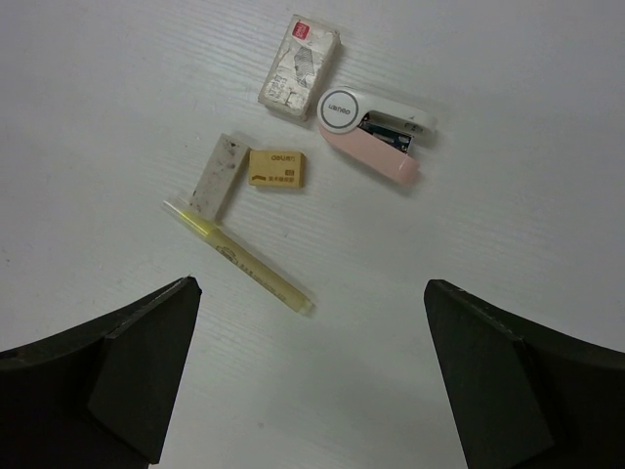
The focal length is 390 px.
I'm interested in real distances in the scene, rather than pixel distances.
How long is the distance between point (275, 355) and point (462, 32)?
0.227 m

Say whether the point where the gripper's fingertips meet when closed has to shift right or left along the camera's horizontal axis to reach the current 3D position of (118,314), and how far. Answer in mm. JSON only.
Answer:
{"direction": "left", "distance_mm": 51}

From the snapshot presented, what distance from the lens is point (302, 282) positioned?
246 millimetres

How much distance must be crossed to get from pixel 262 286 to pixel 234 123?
0.352ft

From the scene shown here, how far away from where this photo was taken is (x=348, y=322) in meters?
0.242

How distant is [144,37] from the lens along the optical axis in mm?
257

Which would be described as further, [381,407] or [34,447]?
[381,407]

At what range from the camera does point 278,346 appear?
25.1 centimetres

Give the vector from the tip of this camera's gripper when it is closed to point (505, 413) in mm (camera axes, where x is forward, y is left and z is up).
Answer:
(-62, -45, -20)

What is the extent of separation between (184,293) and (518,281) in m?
0.188

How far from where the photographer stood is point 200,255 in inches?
10.15

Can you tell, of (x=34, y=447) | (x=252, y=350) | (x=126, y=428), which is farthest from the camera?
(x=252, y=350)

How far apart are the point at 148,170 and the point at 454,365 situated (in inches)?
8.92

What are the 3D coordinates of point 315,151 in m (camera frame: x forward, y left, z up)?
(0.240, -0.004, 0.050)

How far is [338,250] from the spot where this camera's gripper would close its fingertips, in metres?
0.094

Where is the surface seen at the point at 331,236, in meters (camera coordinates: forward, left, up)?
(0.241, -0.014, -0.003)

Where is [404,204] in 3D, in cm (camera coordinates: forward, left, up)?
(23.2, -5.8, 1.7)

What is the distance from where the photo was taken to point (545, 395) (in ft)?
0.236

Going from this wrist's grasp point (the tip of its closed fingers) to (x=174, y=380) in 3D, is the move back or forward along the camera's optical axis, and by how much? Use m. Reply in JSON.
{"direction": "back", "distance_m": 0.024}

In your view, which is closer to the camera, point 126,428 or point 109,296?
point 126,428

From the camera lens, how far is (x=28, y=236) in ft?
0.926

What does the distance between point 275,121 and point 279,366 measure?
0.158 metres

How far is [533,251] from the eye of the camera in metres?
0.220

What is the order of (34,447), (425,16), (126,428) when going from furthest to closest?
(425,16) > (126,428) > (34,447)

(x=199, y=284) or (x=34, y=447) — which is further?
(x=199, y=284)

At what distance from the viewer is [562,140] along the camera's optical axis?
0.703 ft

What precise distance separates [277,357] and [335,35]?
0.200m
